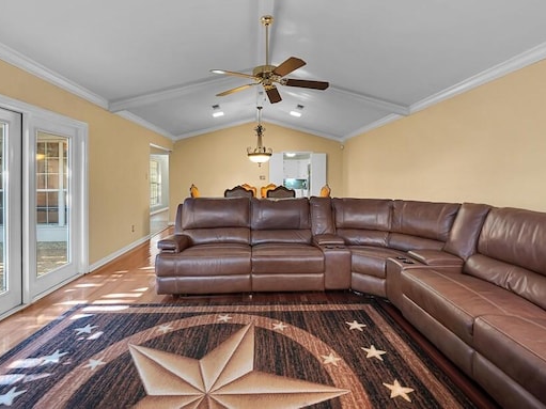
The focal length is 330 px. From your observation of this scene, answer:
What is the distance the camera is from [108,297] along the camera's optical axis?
360 cm

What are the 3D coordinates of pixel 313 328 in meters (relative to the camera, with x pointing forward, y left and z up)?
(2.88, -0.35, -1.07)

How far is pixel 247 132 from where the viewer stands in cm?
917

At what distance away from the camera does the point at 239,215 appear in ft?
14.6

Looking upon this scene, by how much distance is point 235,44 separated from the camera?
12.8 feet

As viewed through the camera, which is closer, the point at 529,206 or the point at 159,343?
the point at 159,343

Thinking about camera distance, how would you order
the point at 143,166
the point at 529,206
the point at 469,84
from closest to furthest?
1. the point at 529,206
2. the point at 469,84
3. the point at 143,166

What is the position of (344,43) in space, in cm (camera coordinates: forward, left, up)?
(372, -79, 180)

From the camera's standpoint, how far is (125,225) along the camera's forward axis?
584 cm

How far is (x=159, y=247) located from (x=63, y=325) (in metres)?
1.12

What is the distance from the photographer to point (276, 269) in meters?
3.69

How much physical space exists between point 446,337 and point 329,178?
7287mm

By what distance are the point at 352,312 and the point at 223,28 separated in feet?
10.4

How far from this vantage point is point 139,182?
6.53m

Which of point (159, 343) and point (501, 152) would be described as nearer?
point (159, 343)

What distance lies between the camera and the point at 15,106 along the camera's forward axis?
3.09 m

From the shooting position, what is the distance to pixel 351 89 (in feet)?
17.2

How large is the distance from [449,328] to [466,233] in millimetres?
1329

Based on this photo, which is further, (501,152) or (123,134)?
(123,134)

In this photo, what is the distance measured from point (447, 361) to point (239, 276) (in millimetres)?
2072

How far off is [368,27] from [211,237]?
2919mm

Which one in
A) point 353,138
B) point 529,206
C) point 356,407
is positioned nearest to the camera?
point 356,407

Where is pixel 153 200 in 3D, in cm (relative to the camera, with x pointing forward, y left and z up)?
(1252, 455, 16)
